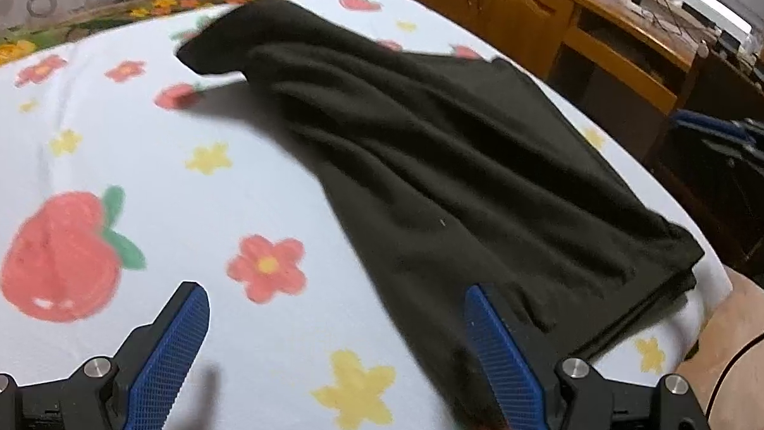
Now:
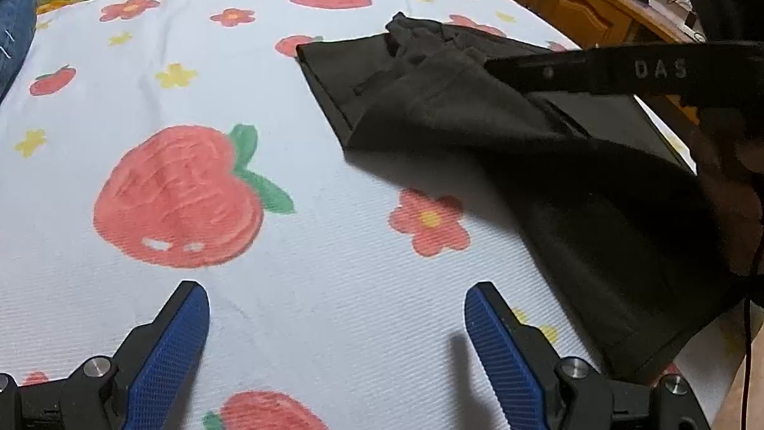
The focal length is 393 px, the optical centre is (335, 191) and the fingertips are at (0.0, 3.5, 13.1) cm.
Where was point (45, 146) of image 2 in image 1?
out of view
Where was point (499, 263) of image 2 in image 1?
[345, 298]
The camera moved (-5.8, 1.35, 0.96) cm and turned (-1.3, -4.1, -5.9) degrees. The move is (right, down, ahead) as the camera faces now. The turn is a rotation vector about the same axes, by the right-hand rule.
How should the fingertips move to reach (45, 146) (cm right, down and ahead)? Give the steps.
In image 1: out of view, so can't triangulate
Depth ≈ 15.7 cm
Right of the camera ≈ -14.5 cm
Down from the camera ≈ -2.3 cm
Offset = (right, down, depth) − fingertips = (-14.5, -2.3, 15.7) − (0.0, 3.5, 13.1) = (-14.5, -5.8, 2.6) cm
Between the fingers? no
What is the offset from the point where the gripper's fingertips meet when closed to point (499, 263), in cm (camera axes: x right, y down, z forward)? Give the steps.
In image 1: (345, 298)
Lens distortion: too large to triangulate
Depth ≈ 14.6 cm
Right of the camera ≈ 6.6 cm
Down from the camera ≈ 2.9 cm
Offset = (right, down, depth) − fingertips = (6.6, 2.9, 14.6) − (0.0, 3.5, 13.1) = (6.6, -0.6, 1.5) cm
Between the fingers? no
